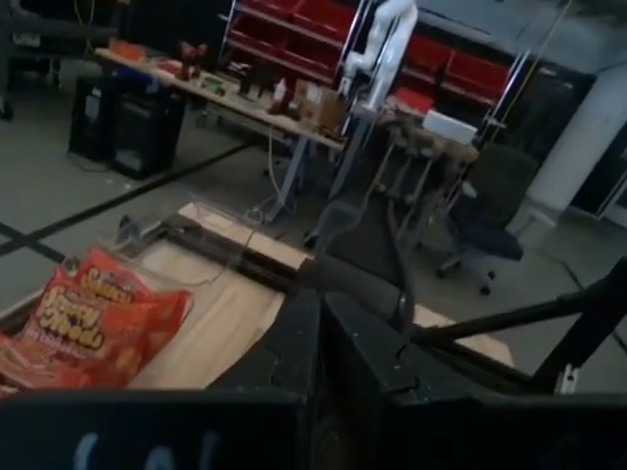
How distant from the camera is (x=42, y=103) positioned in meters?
3.472

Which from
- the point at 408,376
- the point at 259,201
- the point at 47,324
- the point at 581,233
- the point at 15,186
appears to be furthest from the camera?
the point at 581,233

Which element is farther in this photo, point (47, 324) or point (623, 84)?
point (623, 84)

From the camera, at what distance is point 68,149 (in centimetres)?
292.2

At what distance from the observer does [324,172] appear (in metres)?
3.792

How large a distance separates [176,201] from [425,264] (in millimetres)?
1952

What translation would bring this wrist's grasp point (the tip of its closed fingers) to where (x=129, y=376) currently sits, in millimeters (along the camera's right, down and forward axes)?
(-205, 136, 341)

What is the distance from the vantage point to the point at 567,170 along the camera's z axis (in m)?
4.952

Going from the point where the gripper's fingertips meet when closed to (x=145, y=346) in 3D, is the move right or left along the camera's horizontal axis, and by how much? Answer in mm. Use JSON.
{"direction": "left", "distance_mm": 192}

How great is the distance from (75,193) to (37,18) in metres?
1.814

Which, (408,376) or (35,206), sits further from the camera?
(35,206)

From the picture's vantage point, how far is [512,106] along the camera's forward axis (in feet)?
15.840

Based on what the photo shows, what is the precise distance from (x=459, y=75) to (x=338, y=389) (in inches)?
197.76

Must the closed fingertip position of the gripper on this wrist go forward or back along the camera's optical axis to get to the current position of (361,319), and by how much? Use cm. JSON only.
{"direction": "back", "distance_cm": 2.3}

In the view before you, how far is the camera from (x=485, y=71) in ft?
14.838

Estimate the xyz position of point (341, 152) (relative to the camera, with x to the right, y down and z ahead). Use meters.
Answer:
(0.196, -0.594, 3.058)

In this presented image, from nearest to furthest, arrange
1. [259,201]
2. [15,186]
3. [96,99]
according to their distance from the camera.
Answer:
[15,186]
[96,99]
[259,201]

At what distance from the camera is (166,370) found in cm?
53.5

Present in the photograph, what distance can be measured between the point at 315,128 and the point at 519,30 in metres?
3.109

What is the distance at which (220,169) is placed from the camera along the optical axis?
12.057 ft

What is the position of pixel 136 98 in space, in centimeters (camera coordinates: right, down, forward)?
(-123.9, -95.5, 288.4)

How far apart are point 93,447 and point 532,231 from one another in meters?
4.124

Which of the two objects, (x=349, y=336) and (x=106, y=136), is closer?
(x=349, y=336)

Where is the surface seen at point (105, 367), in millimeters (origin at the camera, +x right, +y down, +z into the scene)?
(-219, 139, 428)

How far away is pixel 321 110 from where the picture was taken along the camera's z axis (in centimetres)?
307.0

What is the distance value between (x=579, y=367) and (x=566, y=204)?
5099mm

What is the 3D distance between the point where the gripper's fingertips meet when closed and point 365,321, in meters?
0.026
